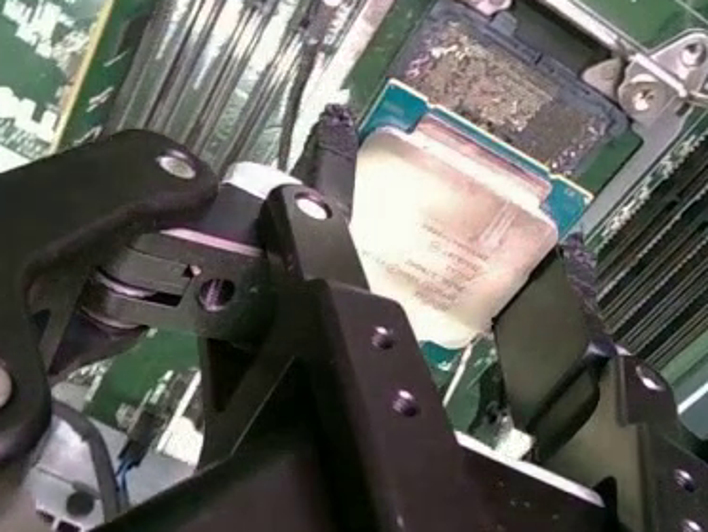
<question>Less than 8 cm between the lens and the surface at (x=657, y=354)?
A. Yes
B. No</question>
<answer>B</answer>
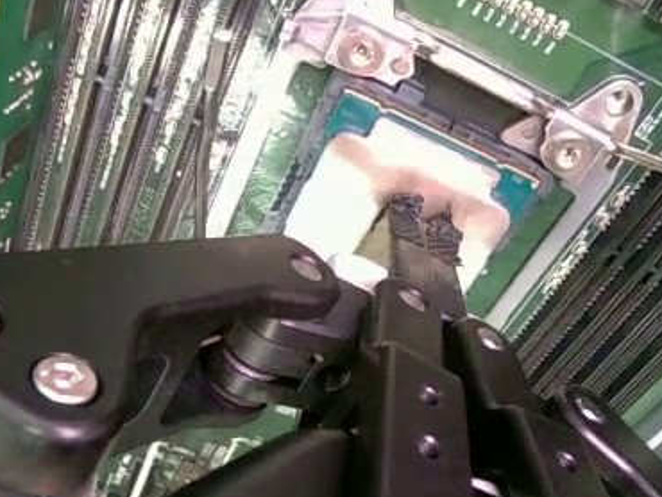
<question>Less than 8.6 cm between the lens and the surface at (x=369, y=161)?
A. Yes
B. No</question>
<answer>B</answer>
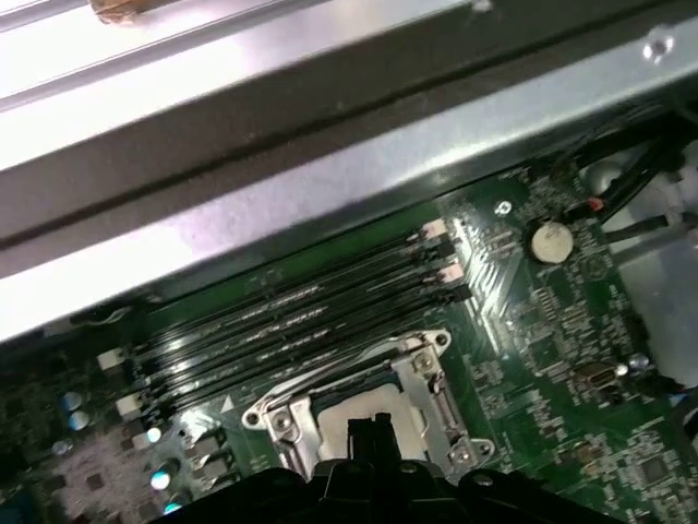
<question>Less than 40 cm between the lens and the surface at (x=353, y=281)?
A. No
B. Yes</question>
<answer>B</answer>
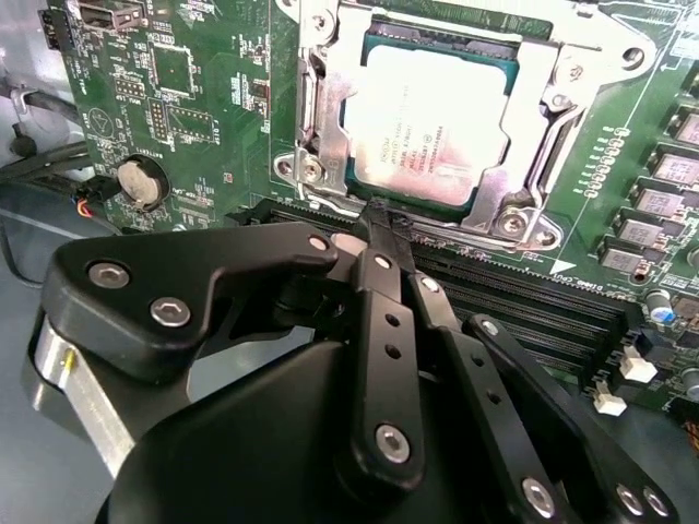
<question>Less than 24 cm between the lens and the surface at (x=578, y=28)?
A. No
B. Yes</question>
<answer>B</answer>
